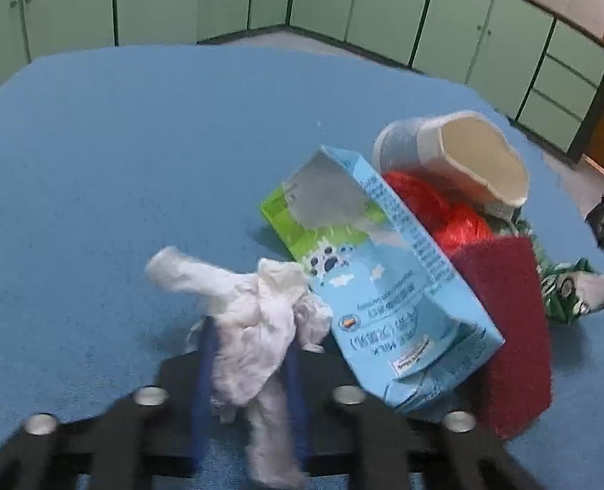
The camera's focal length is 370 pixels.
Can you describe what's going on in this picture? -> A black gripper is at a crumpled white tissue on a blue surface, next to a pile of items including a blue milk carton, a paper cup and a dark red pad, with pale green cabinets behind.
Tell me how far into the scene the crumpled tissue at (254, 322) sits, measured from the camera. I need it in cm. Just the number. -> 10.8
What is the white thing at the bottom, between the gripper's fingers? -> A crumpled tissue.
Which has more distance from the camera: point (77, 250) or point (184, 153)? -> point (184, 153)
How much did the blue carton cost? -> The photo can't tell me that.
